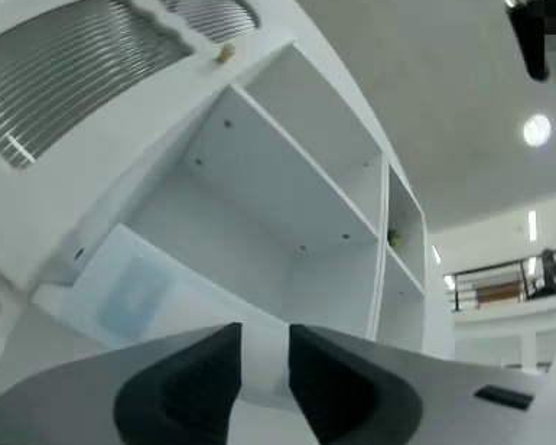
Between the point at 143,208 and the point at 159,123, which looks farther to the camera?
the point at 143,208

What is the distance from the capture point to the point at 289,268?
543mm

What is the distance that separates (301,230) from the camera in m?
0.466

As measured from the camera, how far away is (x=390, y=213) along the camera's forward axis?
0.701 m

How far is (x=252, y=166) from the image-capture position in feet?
1.197

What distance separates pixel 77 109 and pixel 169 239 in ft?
0.921

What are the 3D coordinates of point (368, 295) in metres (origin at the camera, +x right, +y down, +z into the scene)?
(0.157, 0.125, 0.354)

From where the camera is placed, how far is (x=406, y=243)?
646mm

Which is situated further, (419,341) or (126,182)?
(419,341)

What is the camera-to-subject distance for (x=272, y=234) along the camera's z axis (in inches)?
20.42

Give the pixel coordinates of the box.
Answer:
[132, 294]

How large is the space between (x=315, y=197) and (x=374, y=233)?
0.455 feet

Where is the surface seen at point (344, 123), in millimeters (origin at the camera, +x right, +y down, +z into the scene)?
(175, -256, 528)

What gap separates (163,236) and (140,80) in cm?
27.3

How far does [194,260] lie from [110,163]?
0.940 feet

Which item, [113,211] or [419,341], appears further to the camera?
[419,341]

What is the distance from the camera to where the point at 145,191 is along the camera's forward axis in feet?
0.965

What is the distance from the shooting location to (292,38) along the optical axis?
0.403 meters
